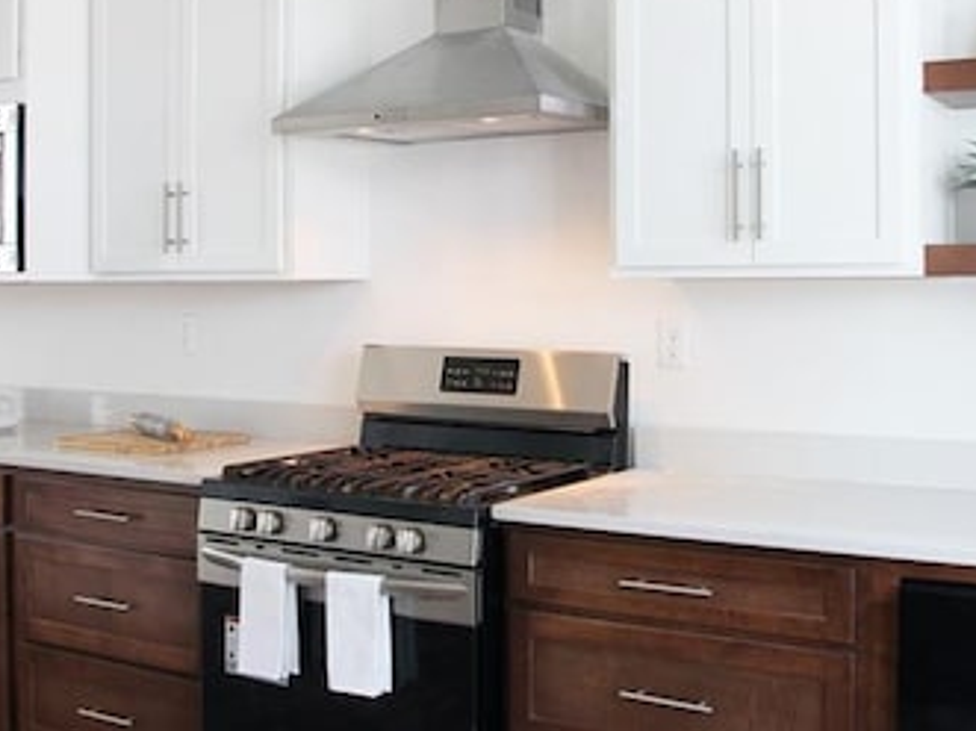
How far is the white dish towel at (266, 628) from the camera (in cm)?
289.6
